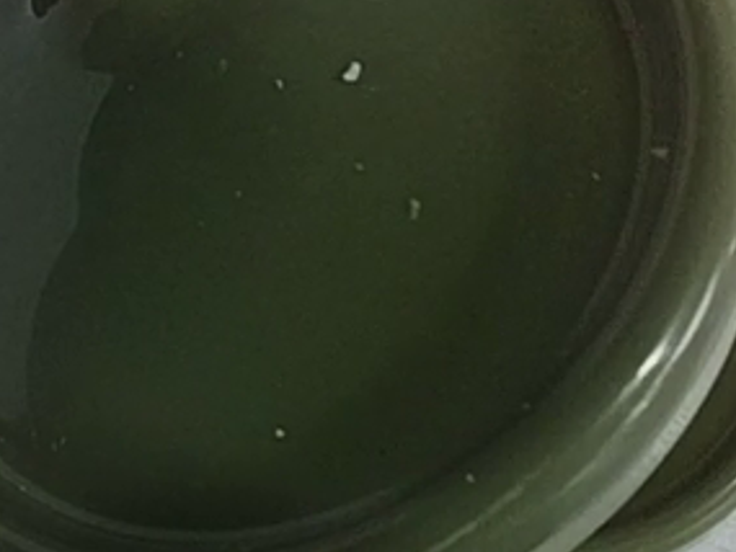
What's the camera depth reading for the spot at pixel (520, 295)? Give it in centimetres. Answer in JSON.
Answer: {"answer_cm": 10}
Need depth of the spot at pixel (561, 287) from the camera. Give it in centimetres. Answer in JSON.
Answer: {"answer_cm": 10}
What's the z-distance of the spot at pixel (657, 455) from the camera? Give it in centimetres. Answer in JSON.
Answer: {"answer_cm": 9}
How far is the spot at pixel (564, 506) from the spot at pixel (520, 295)? Give it in centimetres. Answer in JSON.
Answer: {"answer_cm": 3}
The spot at pixel (610, 117) or the spot at pixel (564, 506): which one is farther away from the camera? Answer in JSON.
Answer: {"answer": "spot at pixel (610, 117)"}
Guess how far the spot at pixel (127, 424) is from the lens. Give it in centimetres. Answer in JSON.
Answer: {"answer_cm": 11}
depth of the spot at pixel (535, 395)
Give it in centimetres. Answer in JSON.
Answer: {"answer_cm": 9}
